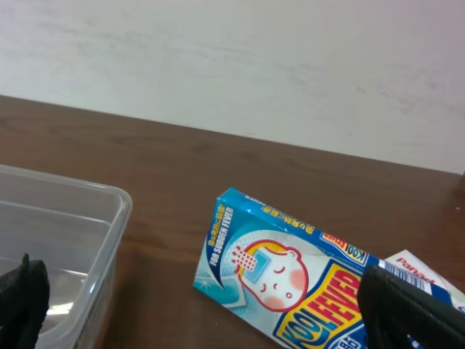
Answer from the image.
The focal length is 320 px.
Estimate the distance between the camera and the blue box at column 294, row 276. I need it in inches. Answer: 9.2in
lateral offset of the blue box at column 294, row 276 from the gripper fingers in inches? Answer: Right by 2.7in
